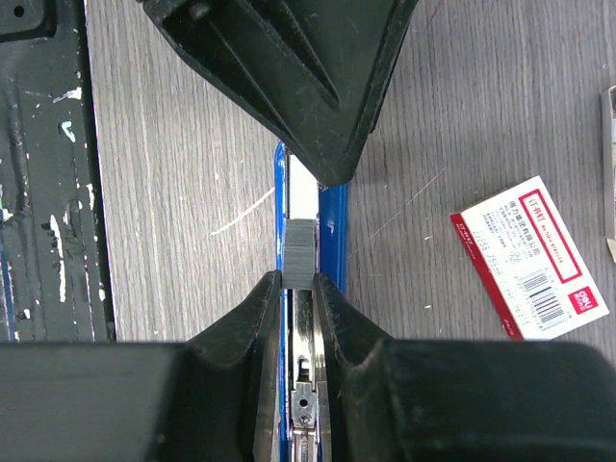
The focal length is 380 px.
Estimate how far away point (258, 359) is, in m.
0.07
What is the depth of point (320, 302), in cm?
10.8
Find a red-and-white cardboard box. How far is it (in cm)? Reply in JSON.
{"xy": [540, 284], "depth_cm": 16.5}
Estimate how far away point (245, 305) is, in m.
0.10
